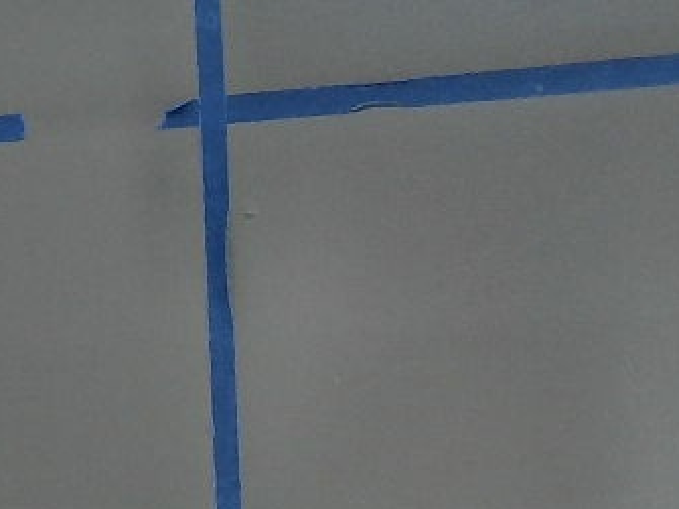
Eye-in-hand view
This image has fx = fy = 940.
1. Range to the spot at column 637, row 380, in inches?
~12.0 inches
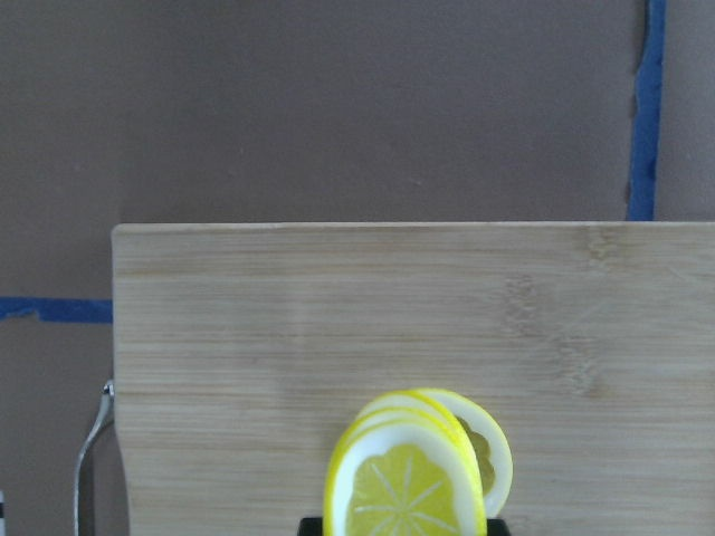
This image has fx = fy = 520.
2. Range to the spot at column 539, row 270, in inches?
~7.6 inches
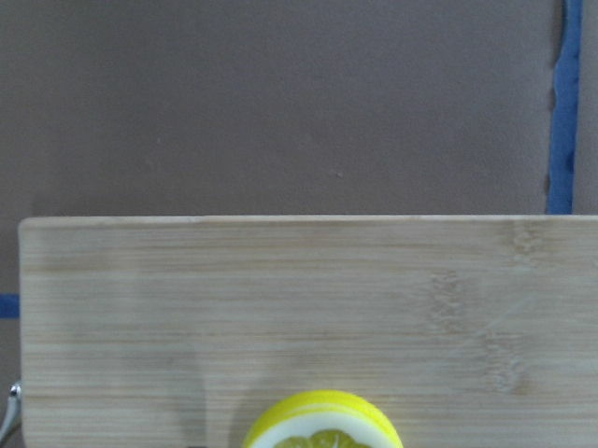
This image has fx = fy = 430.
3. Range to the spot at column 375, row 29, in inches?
~6.7 inches
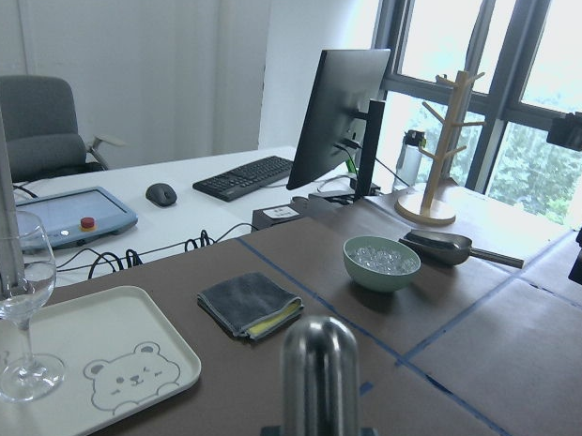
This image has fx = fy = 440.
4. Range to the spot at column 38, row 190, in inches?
~45.5 inches
